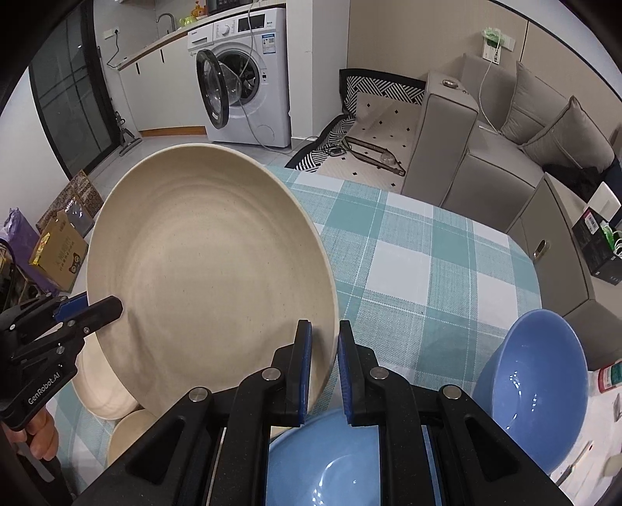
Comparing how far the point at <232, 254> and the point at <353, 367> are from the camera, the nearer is the point at <353, 367>.
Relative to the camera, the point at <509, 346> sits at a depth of 6.6 inches.
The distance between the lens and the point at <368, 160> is 46.2 inches.
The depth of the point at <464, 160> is 27.4 inches.
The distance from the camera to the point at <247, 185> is 5.0 inches.
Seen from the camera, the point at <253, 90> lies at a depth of 37.1 inches.
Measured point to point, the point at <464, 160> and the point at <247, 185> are 34.5 inches apart.
